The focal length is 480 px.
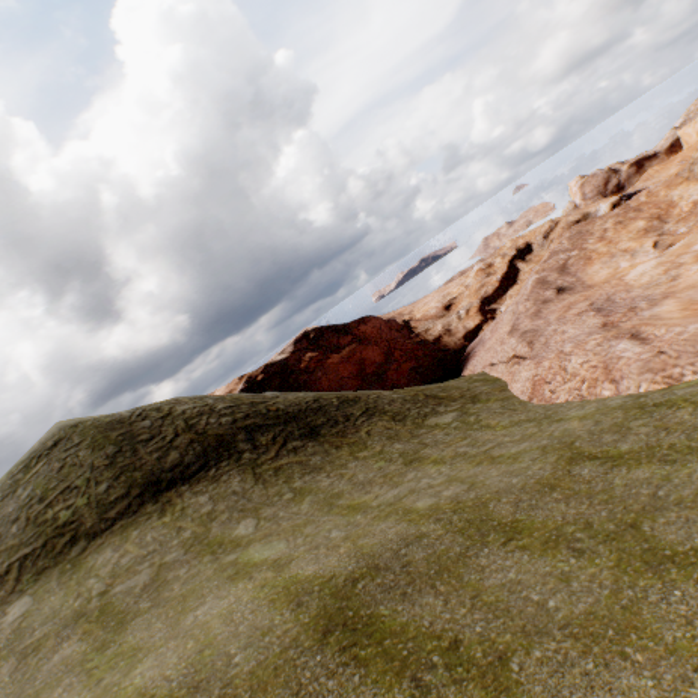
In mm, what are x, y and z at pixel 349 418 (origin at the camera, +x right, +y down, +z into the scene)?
(49, 3074, 21364)

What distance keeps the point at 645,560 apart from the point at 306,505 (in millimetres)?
10004

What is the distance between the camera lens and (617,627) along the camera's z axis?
534 cm

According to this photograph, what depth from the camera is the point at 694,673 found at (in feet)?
14.3

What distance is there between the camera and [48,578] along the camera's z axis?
15.6 m

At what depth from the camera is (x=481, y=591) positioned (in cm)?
701

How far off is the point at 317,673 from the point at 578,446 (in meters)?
7.72

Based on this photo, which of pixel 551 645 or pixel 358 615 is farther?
pixel 358 615

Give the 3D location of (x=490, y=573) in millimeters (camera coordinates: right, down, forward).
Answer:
(2185, 3441, 7370)

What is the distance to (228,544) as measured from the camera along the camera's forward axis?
45.5 feet

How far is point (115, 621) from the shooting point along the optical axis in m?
12.0

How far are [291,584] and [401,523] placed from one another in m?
2.55

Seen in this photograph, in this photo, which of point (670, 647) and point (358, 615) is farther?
point (358, 615)

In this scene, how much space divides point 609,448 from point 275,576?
7599 mm

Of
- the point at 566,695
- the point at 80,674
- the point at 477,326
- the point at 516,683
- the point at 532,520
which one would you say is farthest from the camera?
the point at 477,326

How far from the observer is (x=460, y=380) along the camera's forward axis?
26.3 meters

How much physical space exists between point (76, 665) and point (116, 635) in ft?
2.85

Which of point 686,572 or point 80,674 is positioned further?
point 80,674

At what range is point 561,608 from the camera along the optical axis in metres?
6.01

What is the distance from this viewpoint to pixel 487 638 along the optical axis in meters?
5.98

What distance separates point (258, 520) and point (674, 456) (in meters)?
11.1

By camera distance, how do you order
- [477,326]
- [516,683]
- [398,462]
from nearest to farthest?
[516,683]
[398,462]
[477,326]

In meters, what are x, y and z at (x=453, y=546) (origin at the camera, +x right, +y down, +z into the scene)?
(1.85, 3.47, 8.47)
